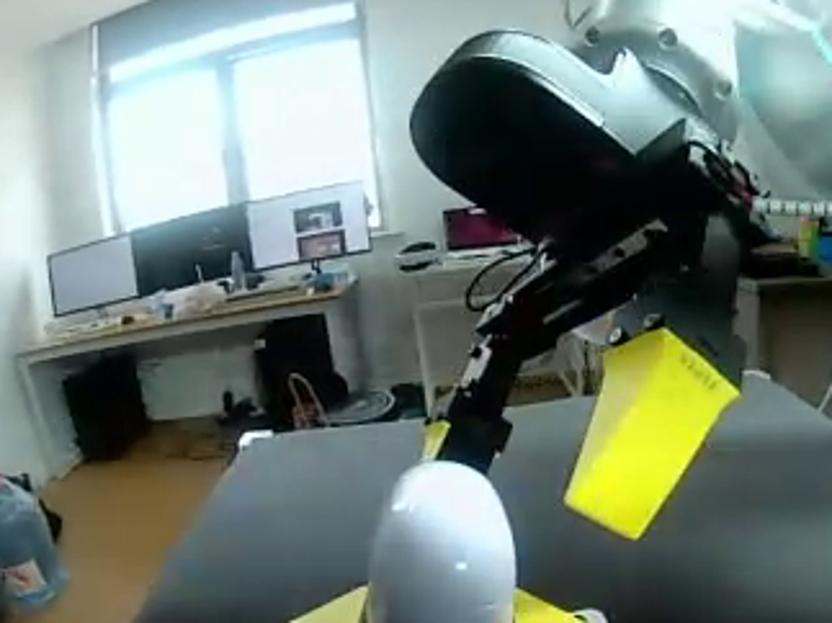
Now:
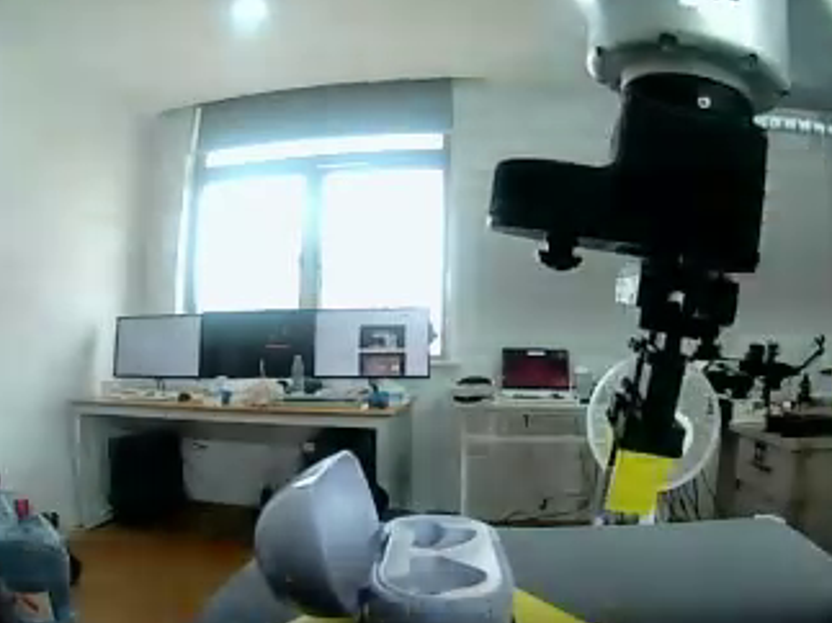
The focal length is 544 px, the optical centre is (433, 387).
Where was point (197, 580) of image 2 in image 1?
[174, 502]
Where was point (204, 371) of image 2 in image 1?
[143, 289]
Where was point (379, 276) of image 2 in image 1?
[307, 157]
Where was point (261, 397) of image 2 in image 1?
[204, 303]
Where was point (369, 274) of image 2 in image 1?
[296, 156]
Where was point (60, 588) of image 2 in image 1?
[45, 551]
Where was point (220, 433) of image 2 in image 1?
[170, 348]
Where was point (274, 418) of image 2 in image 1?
[220, 321]
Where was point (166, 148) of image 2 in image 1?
[66, 74]
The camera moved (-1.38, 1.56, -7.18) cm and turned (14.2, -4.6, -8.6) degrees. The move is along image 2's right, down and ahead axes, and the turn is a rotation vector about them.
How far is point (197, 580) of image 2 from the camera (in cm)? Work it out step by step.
Match in image 1: (174, 502)
Lens distortion: too large to triangulate
Estimated depth ~ 202.5 cm
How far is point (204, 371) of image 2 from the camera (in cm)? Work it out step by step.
Match in image 1: (143, 289)
Lens distortion: too large to triangulate
Estimated depth ~ 258.7 cm
